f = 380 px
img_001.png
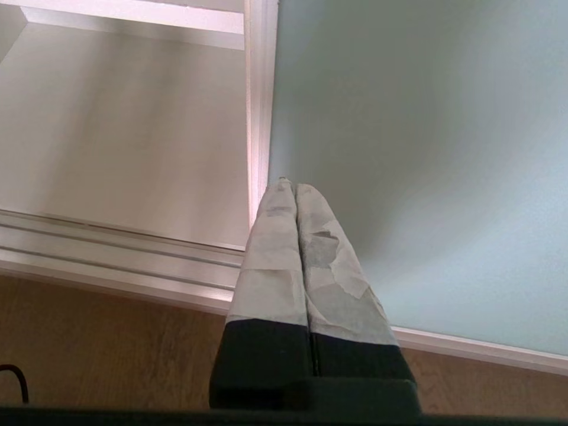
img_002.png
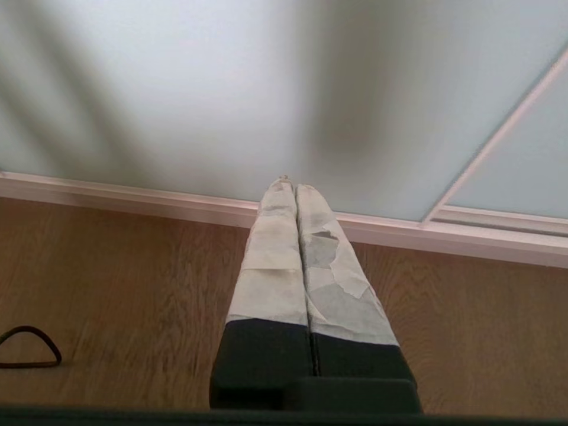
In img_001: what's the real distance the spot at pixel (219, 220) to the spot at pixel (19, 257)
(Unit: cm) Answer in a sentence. The Euclidean distance from the spot at pixel (219, 220) to the spot at pixel (19, 257) measures 35.2 centimetres.
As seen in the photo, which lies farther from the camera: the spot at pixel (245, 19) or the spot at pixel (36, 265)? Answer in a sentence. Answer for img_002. Comparing the spot at pixel (36, 265) and the spot at pixel (245, 19), the more distant object is the spot at pixel (36, 265).
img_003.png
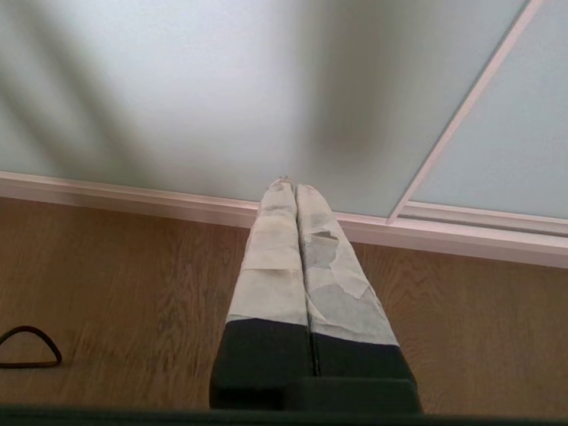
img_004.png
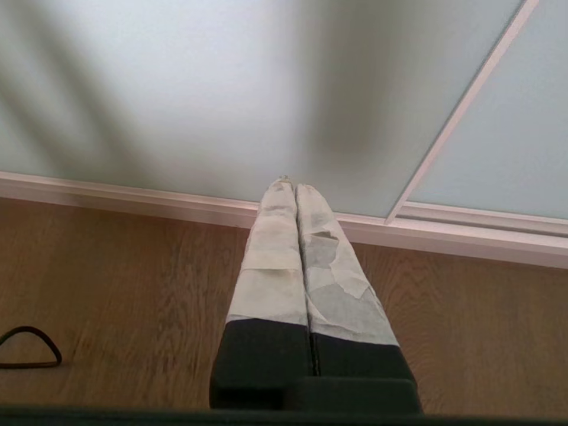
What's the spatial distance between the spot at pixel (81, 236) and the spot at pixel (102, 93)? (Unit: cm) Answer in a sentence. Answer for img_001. The Euclidean distance from the spot at pixel (81, 236) to the spot at pixel (102, 93) measures 32.6 centimetres.
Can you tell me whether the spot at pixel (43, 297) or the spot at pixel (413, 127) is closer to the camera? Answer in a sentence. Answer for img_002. Between the spot at pixel (43, 297) and the spot at pixel (413, 127), the one closer to the camera is the spot at pixel (413, 127).
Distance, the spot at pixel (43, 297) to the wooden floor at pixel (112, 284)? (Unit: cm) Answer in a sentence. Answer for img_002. The distance separating the spot at pixel (43, 297) and the wooden floor at pixel (112, 284) is roughly 12.9 centimetres.
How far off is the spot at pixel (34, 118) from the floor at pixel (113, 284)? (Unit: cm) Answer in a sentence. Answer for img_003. Measured in 3D, the distance from the floor at pixel (113, 284) to the spot at pixel (34, 118) is 32.3 centimetres.
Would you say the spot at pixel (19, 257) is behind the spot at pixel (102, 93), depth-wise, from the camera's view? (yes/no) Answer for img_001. No.
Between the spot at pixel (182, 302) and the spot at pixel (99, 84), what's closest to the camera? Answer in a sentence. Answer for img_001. Out of the spot at pixel (182, 302) and the spot at pixel (99, 84), closest to the camera is the spot at pixel (182, 302).
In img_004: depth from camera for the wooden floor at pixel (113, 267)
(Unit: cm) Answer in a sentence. The camera sees the wooden floor at pixel (113, 267) at a depth of 71.7 centimetres.
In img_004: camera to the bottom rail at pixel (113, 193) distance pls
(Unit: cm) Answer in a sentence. The image puts the bottom rail at pixel (113, 193) at a depth of 72.1 centimetres.
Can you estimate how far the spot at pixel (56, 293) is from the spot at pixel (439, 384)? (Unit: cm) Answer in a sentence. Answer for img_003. The distance separating the spot at pixel (439, 384) and the spot at pixel (56, 293) is roughly 72.1 centimetres.
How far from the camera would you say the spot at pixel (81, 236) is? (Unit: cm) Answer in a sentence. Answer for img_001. The spot at pixel (81, 236) sits 65.0 centimetres from the camera.
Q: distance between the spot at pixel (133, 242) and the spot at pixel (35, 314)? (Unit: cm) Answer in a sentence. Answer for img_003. The straight-line distance between the spot at pixel (133, 242) and the spot at pixel (35, 314) is 21.6 centimetres.
